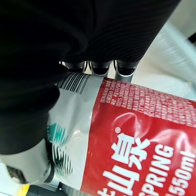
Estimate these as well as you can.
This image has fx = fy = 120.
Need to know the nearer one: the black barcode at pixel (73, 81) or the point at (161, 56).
black barcode at pixel (73, 81)
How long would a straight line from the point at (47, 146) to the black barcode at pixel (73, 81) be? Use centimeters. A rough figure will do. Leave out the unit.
5
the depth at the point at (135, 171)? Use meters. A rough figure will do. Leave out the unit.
0.07
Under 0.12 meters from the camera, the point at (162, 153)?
yep
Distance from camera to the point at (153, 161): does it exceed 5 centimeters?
yep
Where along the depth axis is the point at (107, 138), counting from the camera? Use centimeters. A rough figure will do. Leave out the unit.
7
